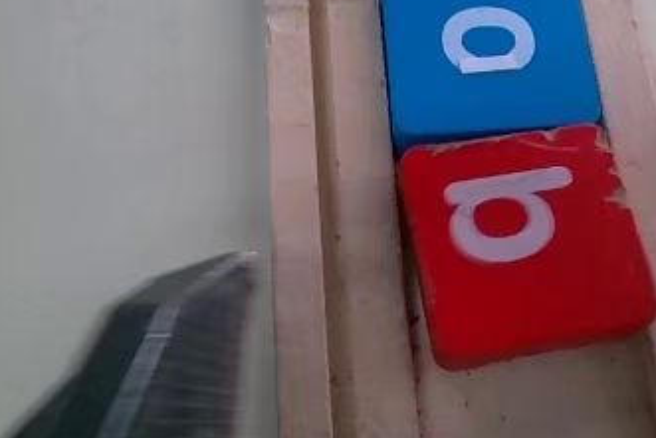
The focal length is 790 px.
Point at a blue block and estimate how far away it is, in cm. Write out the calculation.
Position in the image: (486, 44)
Edges: (387, 60), (584, 29)
Size in the image = √((584 - 387)² + (60 - 29)²) = 199 px
Real size ≈ 3.2 cm
Depth = focal length · real size / size in the image = 790 · 3.2 / 199 = 12.7 cm
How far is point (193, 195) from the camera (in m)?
0.119
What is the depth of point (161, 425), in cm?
6.7
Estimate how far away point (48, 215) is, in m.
0.118
